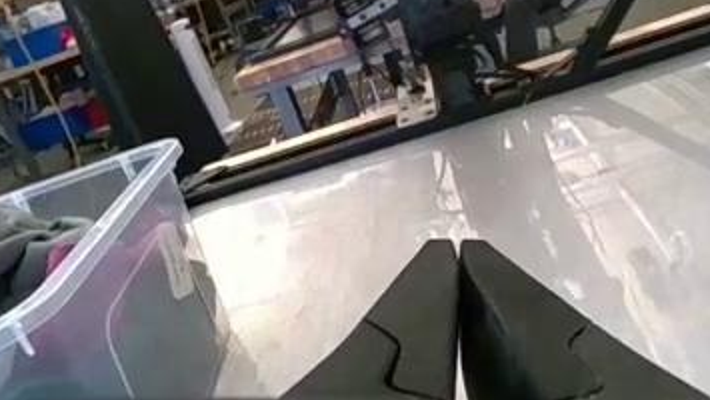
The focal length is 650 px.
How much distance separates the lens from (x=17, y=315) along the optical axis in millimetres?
275

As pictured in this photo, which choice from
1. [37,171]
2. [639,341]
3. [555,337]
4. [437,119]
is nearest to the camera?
[555,337]

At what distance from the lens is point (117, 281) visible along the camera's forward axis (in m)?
0.357

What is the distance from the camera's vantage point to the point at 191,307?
1.472ft

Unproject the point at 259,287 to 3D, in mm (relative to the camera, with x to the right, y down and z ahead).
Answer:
(-80, 73, 564)

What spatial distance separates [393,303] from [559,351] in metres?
0.022

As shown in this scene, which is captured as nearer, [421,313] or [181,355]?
[421,313]

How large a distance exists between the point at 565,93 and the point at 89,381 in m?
0.583

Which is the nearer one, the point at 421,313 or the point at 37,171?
the point at 421,313

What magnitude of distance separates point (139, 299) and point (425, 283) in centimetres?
32.3

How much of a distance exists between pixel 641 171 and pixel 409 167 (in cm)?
25.3

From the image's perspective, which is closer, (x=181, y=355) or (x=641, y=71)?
(x=181, y=355)

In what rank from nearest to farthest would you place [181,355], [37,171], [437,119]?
1. [181,355]
2. [437,119]
3. [37,171]

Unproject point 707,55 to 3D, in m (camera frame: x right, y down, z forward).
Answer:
(0.387, -0.159, 0.673)

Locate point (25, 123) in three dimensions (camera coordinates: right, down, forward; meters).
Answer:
(-2.476, -0.588, 5.022)

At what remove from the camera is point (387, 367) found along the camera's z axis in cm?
6.4

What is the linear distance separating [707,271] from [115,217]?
1.112 ft

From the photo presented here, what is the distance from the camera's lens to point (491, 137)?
0.682 m

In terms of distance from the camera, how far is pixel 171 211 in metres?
0.452

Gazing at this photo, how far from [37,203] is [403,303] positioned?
476mm

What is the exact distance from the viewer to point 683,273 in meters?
0.377

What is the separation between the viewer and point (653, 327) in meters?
0.347

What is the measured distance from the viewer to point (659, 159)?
50.7cm
